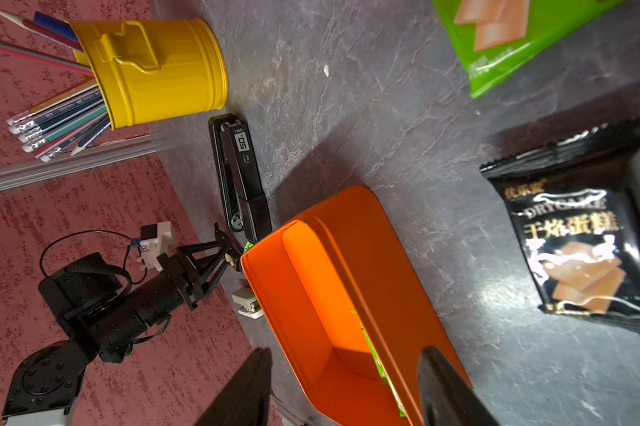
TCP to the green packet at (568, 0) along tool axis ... 2 inches.
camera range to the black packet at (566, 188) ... 4 inches.
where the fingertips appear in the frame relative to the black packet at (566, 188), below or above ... Below.
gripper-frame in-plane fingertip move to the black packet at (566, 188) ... Right: 4 inches, up: 2 inches.
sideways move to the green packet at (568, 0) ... Right: 3 inches.
